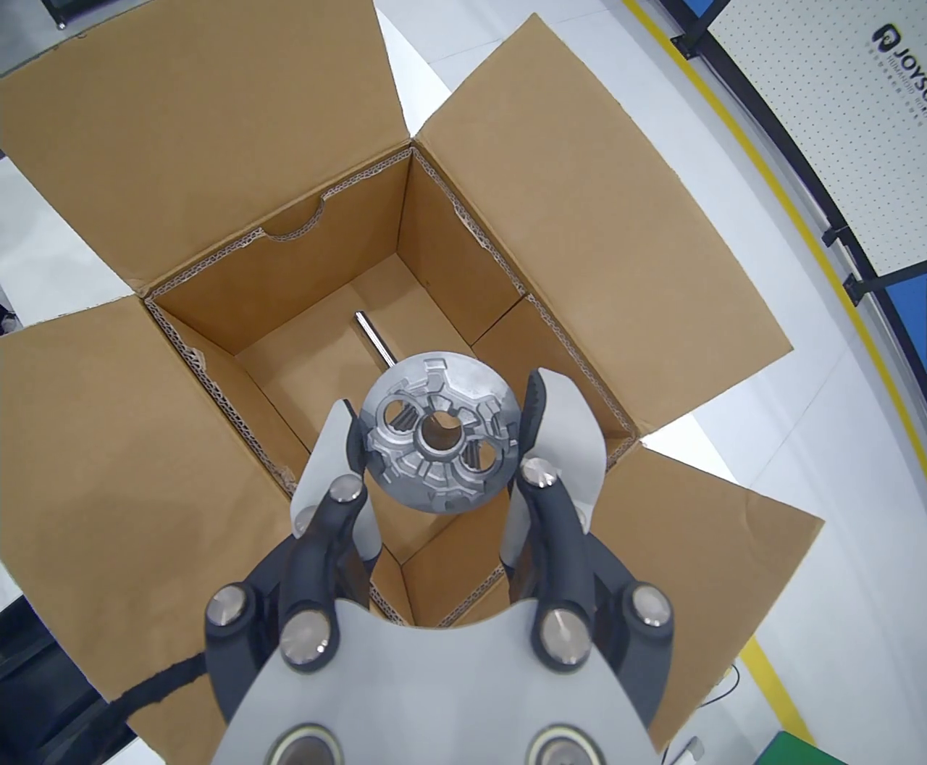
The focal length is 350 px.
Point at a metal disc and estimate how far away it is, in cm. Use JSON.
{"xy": [405, 433], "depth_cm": 11.8}
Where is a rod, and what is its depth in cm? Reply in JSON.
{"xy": [372, 338], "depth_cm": 38.9}
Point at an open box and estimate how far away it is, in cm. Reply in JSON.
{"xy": [581, 216], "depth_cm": 25.1}
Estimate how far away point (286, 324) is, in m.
0.384
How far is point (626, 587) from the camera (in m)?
0.069
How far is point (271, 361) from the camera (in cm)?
37.5
